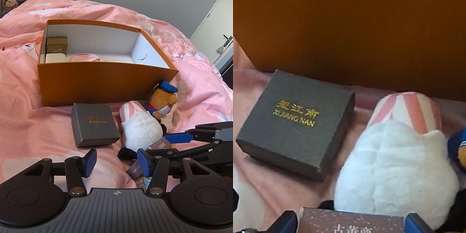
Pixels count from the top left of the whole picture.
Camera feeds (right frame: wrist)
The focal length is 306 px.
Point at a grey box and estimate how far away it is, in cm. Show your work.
Location: (296, 125)
Edges: (254, 105), (343, 140)
Size in pixels = √((343 - 254)² + (140 - 105)²) = 96 px
True size ≈ 7.8 cm
Distance from the camera = focal length × true size / size in pixels = 306 × 7.8 / 96 = 24.9 cm
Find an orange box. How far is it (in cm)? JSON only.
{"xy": [398, 35], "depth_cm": 21.2}
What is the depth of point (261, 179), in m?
0.230
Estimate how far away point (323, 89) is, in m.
0.246
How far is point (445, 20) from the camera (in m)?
0.186
